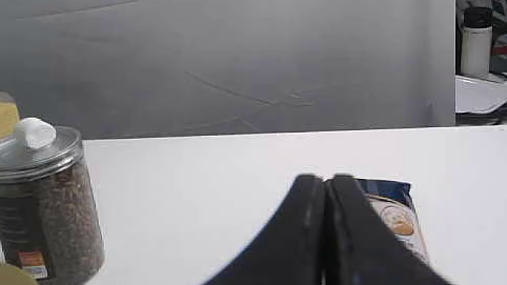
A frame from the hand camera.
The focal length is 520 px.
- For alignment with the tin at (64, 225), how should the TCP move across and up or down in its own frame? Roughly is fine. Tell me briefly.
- Shift 20 cm left and 17 cm down.
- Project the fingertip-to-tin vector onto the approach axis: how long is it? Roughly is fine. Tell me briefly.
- Estimated 26 cm.
